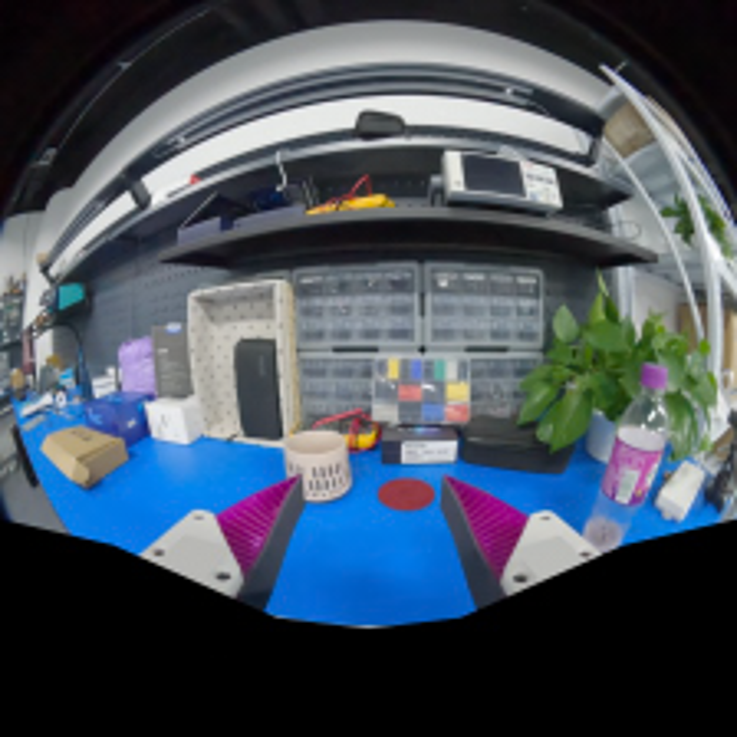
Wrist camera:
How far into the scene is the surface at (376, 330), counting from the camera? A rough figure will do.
About 24 in

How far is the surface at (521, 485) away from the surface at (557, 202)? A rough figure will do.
About 19 in

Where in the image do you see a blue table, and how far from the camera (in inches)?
(347, 567), 10 in

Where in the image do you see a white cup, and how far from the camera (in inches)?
(320, 465), 15 in

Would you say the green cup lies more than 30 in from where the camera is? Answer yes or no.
No green cup in view

